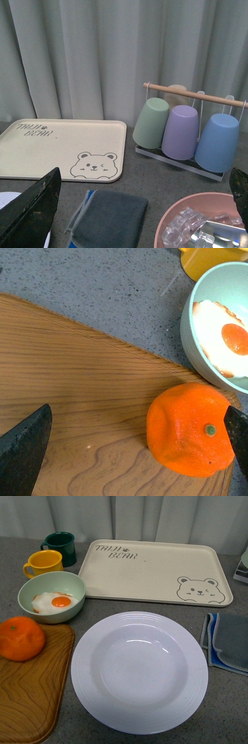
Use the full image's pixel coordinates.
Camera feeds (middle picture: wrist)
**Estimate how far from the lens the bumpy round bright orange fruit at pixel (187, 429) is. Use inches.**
The depth is 5.7 in.

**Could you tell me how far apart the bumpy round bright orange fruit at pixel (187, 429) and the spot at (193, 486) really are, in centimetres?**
It comes to 8.8 cm.

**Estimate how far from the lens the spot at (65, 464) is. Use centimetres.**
Roughly 17.0 cm.

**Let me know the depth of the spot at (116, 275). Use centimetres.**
About 23.6 cm.

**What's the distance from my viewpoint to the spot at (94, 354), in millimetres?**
Estimated at 197 mm.

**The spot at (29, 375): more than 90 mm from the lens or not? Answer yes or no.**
yes

